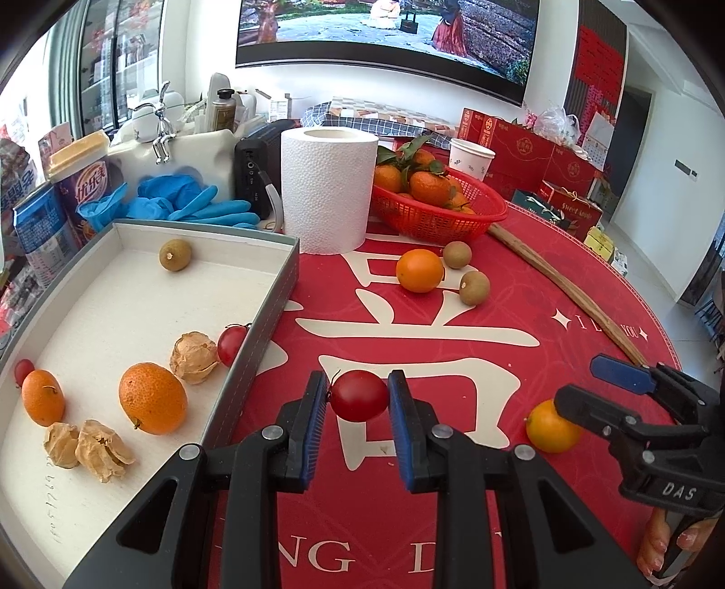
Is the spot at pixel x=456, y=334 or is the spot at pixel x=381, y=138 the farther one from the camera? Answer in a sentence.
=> Of the spot at pixel x=456, y=334 and the spot at pixel x=381, y=138, the more distant from the viewpoint is the spot at pixel x=381, y=138.
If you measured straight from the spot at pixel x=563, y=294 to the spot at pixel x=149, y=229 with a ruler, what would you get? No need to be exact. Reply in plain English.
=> Straight-line distance, the spot at pixel x=563, y=294 to the spot at pixel x=149, y=229: 0.42 meters.
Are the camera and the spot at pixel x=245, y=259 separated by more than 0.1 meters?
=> yes
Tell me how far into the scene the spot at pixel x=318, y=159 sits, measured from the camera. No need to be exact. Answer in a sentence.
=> The spot at pixel x=318, y=159 lies at roughly 0.17 meters from the camera.
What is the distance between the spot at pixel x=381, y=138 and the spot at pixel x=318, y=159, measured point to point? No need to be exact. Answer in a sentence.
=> The distance from the spot at pixel x=381, y=138 to the spot at pixel x=318, y=159 is 1.39 meters.
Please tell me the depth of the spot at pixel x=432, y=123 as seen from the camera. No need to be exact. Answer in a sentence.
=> Measured from the camera, the spot at pixel x=432, y=123 is 1.25 meters away.
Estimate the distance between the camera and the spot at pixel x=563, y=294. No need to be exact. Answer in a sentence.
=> Along the camera's viewing axis, the spot at pixel x=563, y=294 is 0.24 meters out.
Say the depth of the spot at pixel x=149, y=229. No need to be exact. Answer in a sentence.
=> The spot at pixel x=149, y=229 sits 0.19 meters from the camera.
